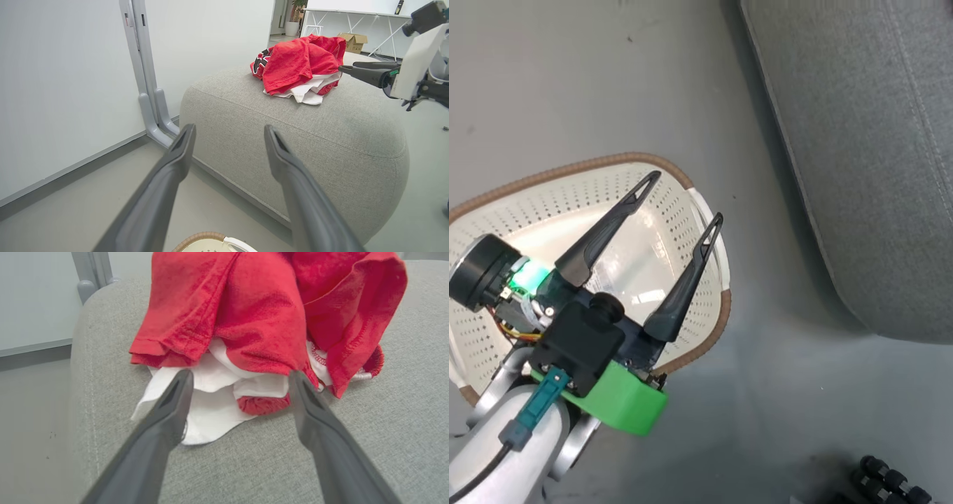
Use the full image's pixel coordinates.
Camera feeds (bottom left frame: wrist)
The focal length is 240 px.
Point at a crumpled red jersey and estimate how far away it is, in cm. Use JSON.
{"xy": [261, 293], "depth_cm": 15.2}
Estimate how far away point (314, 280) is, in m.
0.172
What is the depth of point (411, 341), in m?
0.287
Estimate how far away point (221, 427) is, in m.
0.176
